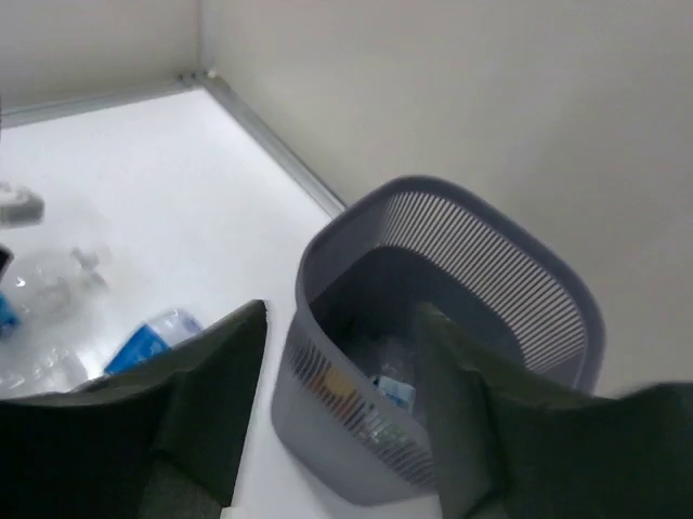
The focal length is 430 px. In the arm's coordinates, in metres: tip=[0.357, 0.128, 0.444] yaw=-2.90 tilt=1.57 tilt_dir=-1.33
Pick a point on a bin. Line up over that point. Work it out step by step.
Bin: pixel (476, 260)
Going straight down, the gripper lands at: (223, 511)
Error right in the image: about 0.205 m
Error up in the image: about 0.216 m
Image right, in the arm's axes = (cos(yaw), sin(yaw)) = (cos(-2.90), sin(-2.90)) = (-0.971, -0.239)
Image up, in the arm's axes = (-sin(yaw), cos(yaw)) = (0.239, -0.971)
Move = error right * image right + error up * image up = 0.205 * (-0.971, -0.239) + 0.216 * (0.239, -0.971) = (-0.147, -0.259) m
Goal = tip + move = (0.357, 0.128) + (-0.147, -0.259) = (0.210, -0.131) m
Length of the move = sqrt((-0.147)^2 + (-0.259)^2) = 0.298 m
Lined up before moving (within 0.02 m)? 0.298 >= 0.02, so no
